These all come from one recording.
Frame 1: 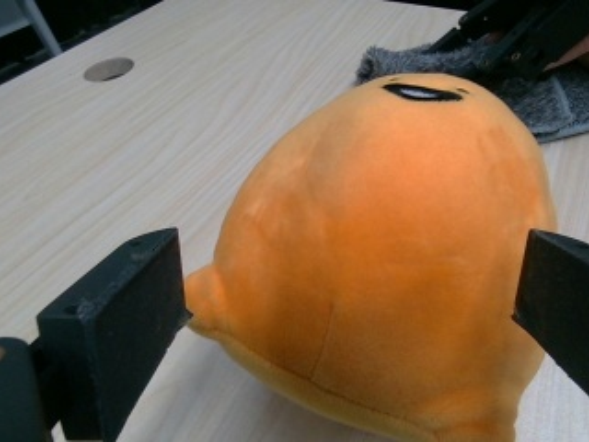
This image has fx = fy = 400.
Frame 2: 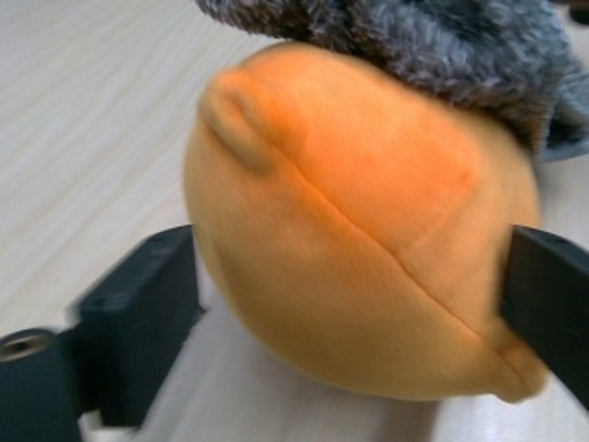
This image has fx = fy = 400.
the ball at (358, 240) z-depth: 9 centimetres
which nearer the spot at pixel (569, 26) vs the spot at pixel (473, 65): the spot at pixel (473, 65)
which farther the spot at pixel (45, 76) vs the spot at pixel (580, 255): the spot at pixel (45, 76)
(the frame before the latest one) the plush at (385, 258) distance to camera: 9 centimetres
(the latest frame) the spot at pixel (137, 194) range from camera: 23 centimetres
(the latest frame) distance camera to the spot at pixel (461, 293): 8 centimetres
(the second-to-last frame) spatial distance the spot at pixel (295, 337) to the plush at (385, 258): 3 centimetres
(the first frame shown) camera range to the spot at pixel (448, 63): 28 centimetres
